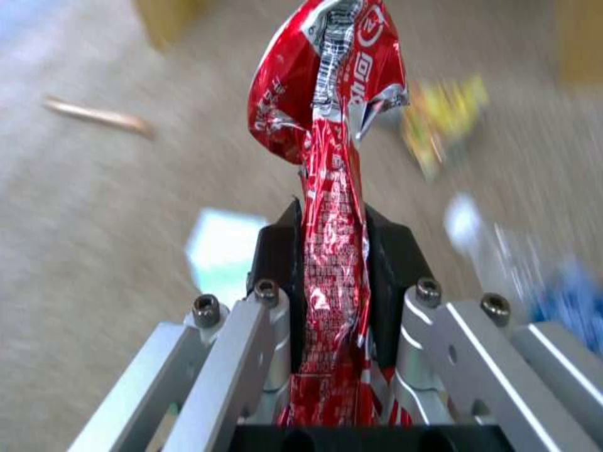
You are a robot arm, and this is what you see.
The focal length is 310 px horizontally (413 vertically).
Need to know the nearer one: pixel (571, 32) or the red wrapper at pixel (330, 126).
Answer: The red wrapper at pixel (330, 126)
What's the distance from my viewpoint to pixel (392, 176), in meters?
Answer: 0.261 meters
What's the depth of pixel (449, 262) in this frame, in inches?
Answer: 8.7 inches
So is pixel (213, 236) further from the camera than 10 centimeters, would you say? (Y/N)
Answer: Y
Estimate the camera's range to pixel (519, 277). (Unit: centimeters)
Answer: 20.5 centimeters
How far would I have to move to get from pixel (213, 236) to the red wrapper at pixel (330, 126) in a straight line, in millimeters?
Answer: 187 millimeters
